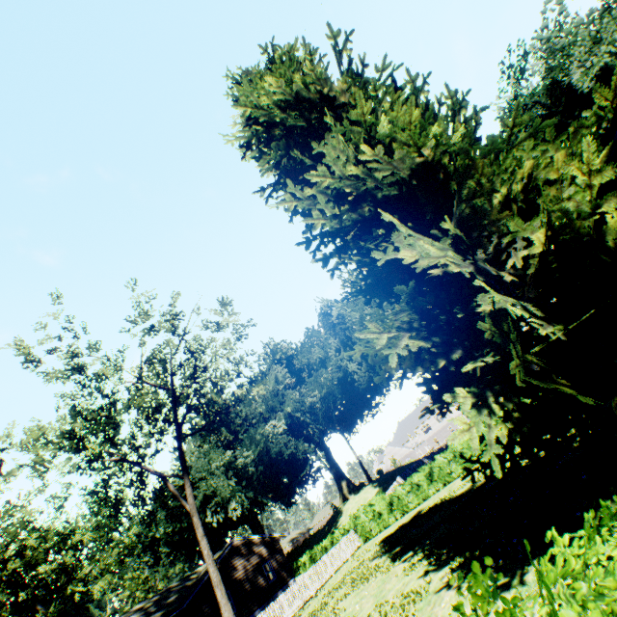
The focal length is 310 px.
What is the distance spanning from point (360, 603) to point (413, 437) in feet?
239

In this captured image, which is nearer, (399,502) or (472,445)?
(472,445)

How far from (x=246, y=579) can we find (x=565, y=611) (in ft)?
118

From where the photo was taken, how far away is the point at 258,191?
550 inches

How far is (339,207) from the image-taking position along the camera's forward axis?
8.30 metres

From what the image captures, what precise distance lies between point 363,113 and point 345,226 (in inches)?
119

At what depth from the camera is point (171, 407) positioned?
901 inches

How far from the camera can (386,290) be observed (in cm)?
971

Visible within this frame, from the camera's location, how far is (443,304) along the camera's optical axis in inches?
280

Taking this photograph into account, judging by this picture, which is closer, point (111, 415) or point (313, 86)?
point (313, 86)

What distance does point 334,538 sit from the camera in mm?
36156

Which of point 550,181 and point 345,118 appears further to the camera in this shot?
point 345,118

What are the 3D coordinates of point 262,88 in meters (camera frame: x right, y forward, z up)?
(-1.76, 11.88, 8.49)

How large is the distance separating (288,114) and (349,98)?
213cm

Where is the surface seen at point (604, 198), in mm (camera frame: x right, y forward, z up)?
(4399, 4578, 1638)

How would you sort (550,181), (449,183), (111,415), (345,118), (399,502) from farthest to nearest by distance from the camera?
(399,502), (111,415), (345,118), (449,183), (550,181)

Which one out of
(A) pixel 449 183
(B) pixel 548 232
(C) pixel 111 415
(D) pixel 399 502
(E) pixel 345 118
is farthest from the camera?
(D) pixel 399 502

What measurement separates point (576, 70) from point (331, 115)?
26.1 metres

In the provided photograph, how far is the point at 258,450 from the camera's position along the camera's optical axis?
39.1 m

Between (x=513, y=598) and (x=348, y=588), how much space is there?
61.7ft

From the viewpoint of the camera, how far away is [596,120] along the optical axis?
5.78 m

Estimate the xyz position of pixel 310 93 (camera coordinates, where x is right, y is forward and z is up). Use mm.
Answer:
(80, 10289, 7154)

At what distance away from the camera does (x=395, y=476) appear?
4734 centimetres
